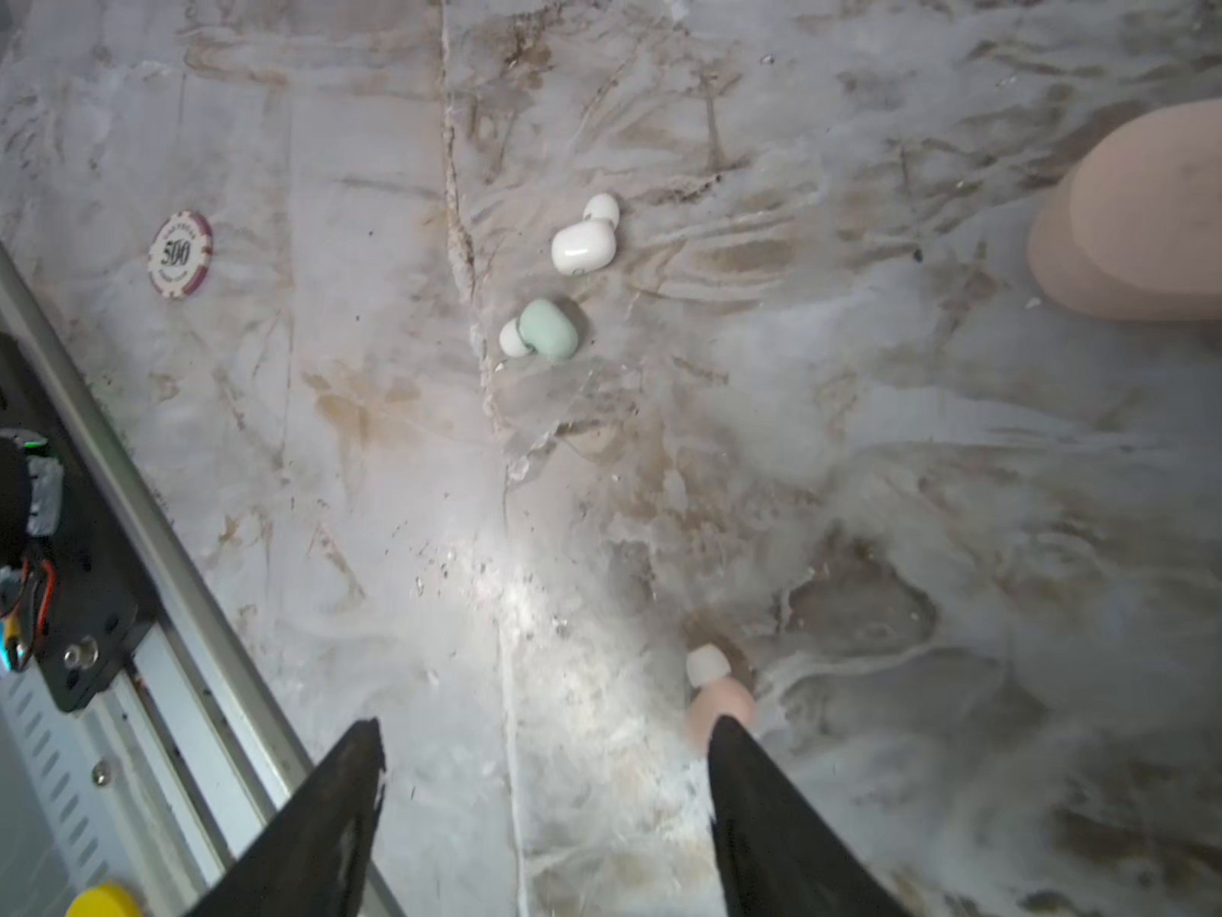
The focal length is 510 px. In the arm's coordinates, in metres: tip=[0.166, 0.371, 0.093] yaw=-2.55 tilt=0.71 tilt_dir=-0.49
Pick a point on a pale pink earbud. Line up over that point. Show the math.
Pale pink earbud: pixel (717, 697)
Spot straight below the gripper: (626, 657)
Error right in the picture: about 0.028 m
Error up in the picture: about -0.005 m
Picture right, in the arm's axes = (cos(yaw), sin(yaw)) = (cos(-2.55), sin(-2.55)) = (-0.830, -0.558)
Picture up, in the arm's axes = (-sin(yaw), cos(yaw)) = (0.558, -0.830)
Move = error right * picture right + error up * picture up = 0.028 * (-0.830, -0.558) + (-0.005) * (0.558, -0.830) = (-0.026, -0.011) m
New position = tip + move = (0.166, 0.371) + (-0.026, -0.011) = (0.140, 0.360) m
Distance to move = sqrt((-0.026)^2 + (-0.011)^2) = 0.028 m
Already lined up (within 0.02 m)? 0.028 >= 0.02, so no
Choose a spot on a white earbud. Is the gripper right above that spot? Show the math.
White earbud: pixel (583, 242)
Spot straight below the gripper: (626, 657)
Error right in the picture: about -0.008 m
Error up in the picture: about 0.125 m
Picture right, in the arm's axes = (cos(yaw), sin(yaw)) = (cos(-2.55), sin(-2.55)) = (-0.830, -0.558)
Picture up, in the arm's axes = (-sin(yaw), cos(yaw)) = (0.558, -0.830)
Move = error right * picture right + error up * picture up = -0.008 * (-0.830, -0.558) + 0.125 * (0.558, -0.830) = (0.076, -0.099) m
New position = tip + move = (0.166, 0.371) + (0.076, -0.099) = (0.242, 0.272) m
Distance to move = sqrt(0.076^2 + (-0.099)^2) = 0.125 m
Lined up (within 0.02 m)? 0.125 >= 0.02, so no
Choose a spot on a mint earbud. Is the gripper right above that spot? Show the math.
Mint earbud: pixel (545, 330)
Spot straight below the gripper: (626, 657)
Error right in the picture: about -0.021 m
Error up in the picture: about 0.100 m
Picture right, in the arm's axes = (cos(yaw), sin(yaw)) = (cos(-2.55), sin(-2.55)) = (-0.830, -0.558)
Picture up, in the arm's axes = (-sin(yaw), cos(yaw)) = (0.558, -0.830)
Move = error right * picture right + error up * picture up = -0.021 * (-0.830, -0.558) + 0.100 * (0.558, -0.830) = (0.073, -0.071) m
New position = tip + move = (0.166, 0.371) + (0.073, -0.071) = (0.239, 0.300) m
Distance to move = sqrt(0.073^2 + (-0.071)^2) = 0.102 m
Lined up (within 0.02 m)? 0.102 >= 0.02, so no
